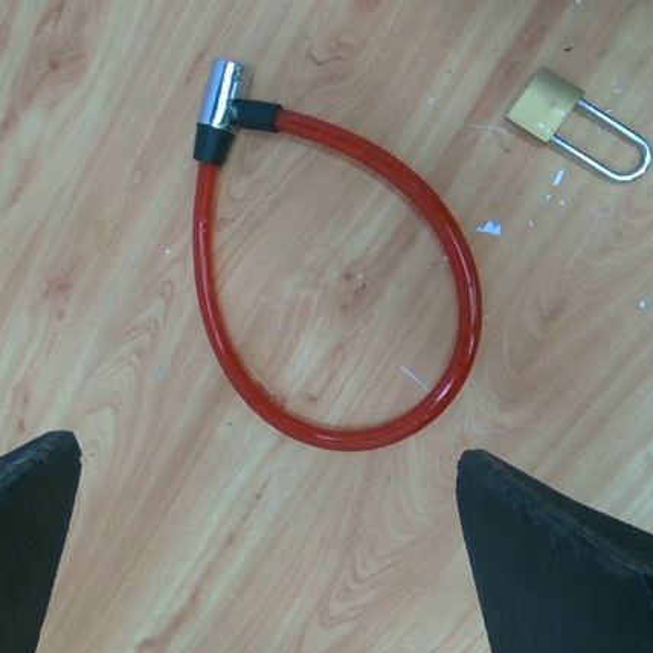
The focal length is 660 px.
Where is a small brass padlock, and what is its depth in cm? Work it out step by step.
Position in the image: (550, 98)
Edge pixels: (523, 91), (649, 167)
Span in pixels = sqrt((649 - 523)^2 + (167 - 91)^2) = 147 px
True span ≈ 7.4 cm
Distance from the camera = focal length * true span / span in pixels = 660 * 7.4 / 147 = 33.2 cm
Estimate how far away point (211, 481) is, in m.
0.447
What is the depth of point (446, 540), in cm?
38.7
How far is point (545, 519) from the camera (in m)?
0.101
